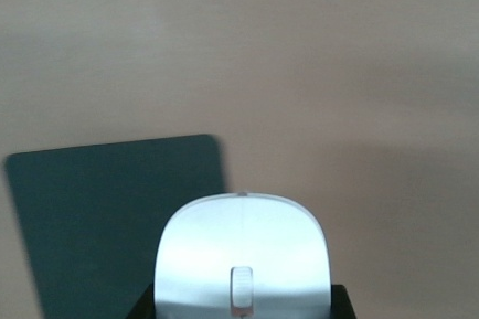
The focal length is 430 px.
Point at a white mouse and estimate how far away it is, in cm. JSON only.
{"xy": [244, 301], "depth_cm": 13.0}
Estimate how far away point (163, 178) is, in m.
0.30
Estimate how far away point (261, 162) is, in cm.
29.7
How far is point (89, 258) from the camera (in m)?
0.32
